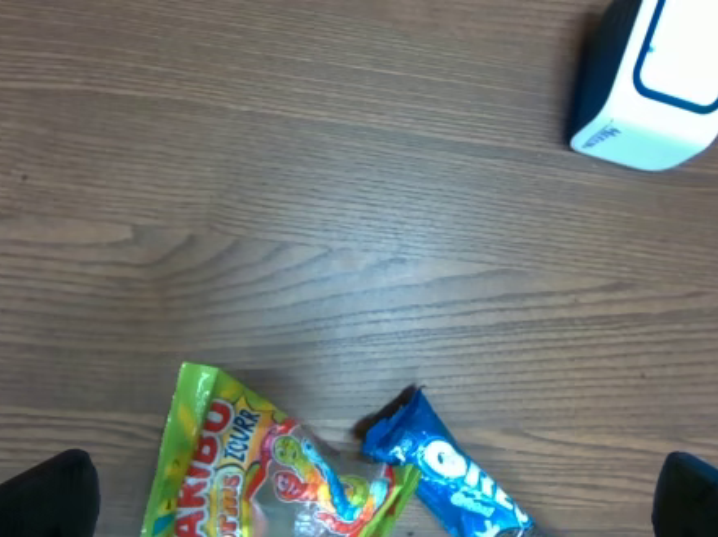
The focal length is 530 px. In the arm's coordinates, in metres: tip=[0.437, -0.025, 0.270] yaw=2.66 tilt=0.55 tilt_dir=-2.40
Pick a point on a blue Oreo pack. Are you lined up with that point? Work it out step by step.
Blue Oreo pack: pixel (484, 519)
Going straight down, the gripper lands at: (285, 366)
Offset right in the image ≈ 0.130 m
Offset up in the image ≈ -0.100 m
Image right, in the arm's axes = (cos(yaw), sin(yaw)) = (cos(2.66), sin(2.66)) = (-0.886, 0.463)
Image up, in the arm's axes = (-sin(yaw), cos(yaw)) = (-0.463, -0.886)
Move = offset right × image right + offset up × image up = 0.130 × (-0.886, 0.463) + (-0.100) × (-0.463, -0.886) = (-0.069, 0.149) m
Goal = tip + move = (0.437, -0.025) + (-0.069, 0.149) = (0.368, 0.124) m
Length of the move = √((-0.069)² + 0.149²) = 0.164 m
Lined up (within 0.02 m)? 0.164 ≥ 0.02, so no
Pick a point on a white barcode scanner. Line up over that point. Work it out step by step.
White barcode scanner: pixel (671, 46)
Going straight down, the gripper lands at: (285, 366)
Offset right in the image ≈ 0.242 m
Offset up in the image ≈ 0.213 m
Image right, in the arm's axes = (cos(yaw), sin(yaw)) = (cos(2.66), sin(2.66)) = (-0.886, 0.463)
Image up, in the arm's axes = (-sin(yaw), cos(yaw)) = (-0.463, -0.886)
Move = offset right × image right + offset up × image up = 0.242 × (-0.886, 0.463) + 0.213 × (-0.463, -0.886) = (-0.313, -0.077) m
Goal = tip + move = (0.437, -0.025) + (-0.313, -0.077) = (0.124, -0.102) m
Length of the move = √((-0.313)² + (-0.077)²) = 0.322 m
Already lined up (within 0.02 m)? 0.322 ≥ 0.02, so no
